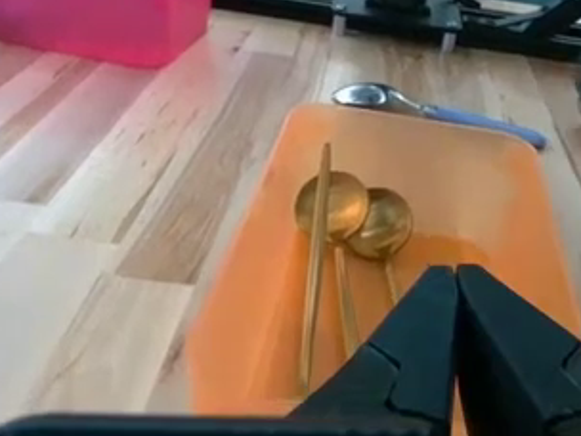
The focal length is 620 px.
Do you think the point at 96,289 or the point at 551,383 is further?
the point at 96,289

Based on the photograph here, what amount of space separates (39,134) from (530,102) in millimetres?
369

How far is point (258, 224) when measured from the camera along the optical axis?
25.9cm

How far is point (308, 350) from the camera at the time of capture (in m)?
0.259

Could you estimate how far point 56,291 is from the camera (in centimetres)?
30.2

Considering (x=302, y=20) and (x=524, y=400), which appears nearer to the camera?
(x=524, y=400)

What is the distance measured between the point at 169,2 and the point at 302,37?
5.80 inches

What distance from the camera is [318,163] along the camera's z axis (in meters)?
0.326

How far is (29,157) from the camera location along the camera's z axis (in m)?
0.389

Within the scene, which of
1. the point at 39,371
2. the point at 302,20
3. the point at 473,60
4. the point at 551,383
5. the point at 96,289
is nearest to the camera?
the point at 551,383

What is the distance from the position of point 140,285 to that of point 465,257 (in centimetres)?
16.5

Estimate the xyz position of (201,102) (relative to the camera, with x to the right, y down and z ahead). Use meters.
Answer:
(-0.061, -0.083, 0.459)

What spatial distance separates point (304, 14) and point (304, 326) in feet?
1.381

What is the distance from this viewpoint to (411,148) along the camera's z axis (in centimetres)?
32.2

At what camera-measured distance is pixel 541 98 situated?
1.654 ft

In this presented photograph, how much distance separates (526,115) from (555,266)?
28.0 centimetres

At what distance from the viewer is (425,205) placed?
1.105ft

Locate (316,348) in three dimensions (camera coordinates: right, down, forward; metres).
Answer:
(0.013, 0.057, 0.277)

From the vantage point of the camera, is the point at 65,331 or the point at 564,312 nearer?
the point at 564,312

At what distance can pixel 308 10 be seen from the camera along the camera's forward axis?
0.605 metres

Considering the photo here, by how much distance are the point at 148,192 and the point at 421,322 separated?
0.304 metres

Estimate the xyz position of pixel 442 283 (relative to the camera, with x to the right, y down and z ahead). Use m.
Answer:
(0.023, 0.010, 0.093)

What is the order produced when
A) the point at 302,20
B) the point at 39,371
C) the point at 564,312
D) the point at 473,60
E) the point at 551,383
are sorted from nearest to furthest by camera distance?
1. the point at 551,383
2. the point at 564,312
3. the point at 39,371
4. the point at 473,60
5. the point at 302,20
